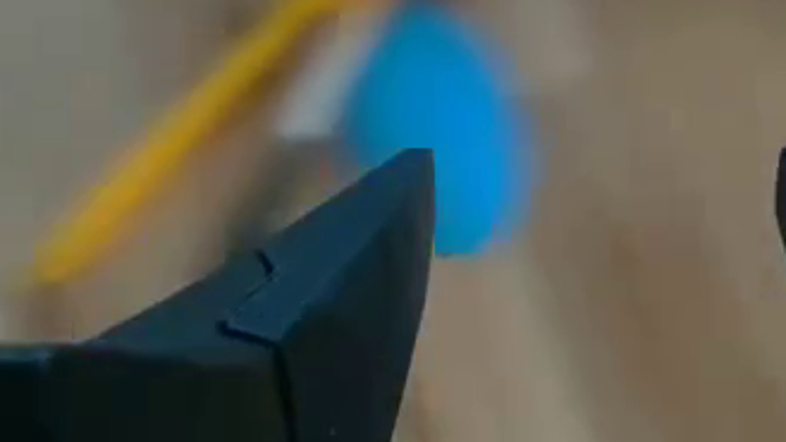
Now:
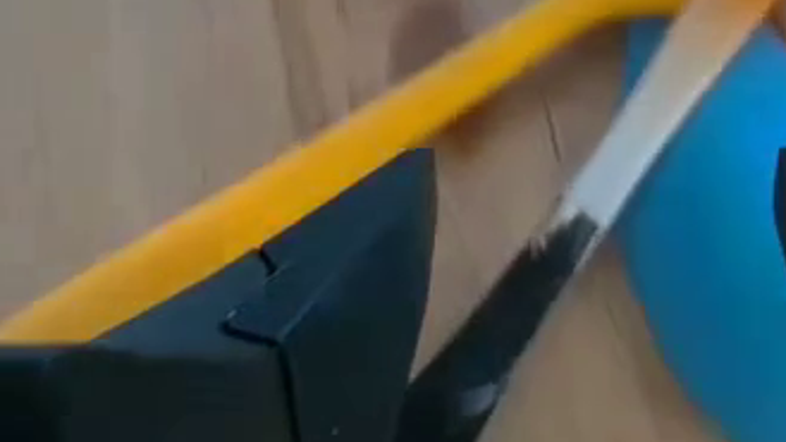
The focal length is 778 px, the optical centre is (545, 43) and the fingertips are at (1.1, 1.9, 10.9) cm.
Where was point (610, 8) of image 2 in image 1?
[314, 8]
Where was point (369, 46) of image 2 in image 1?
[197, 35]
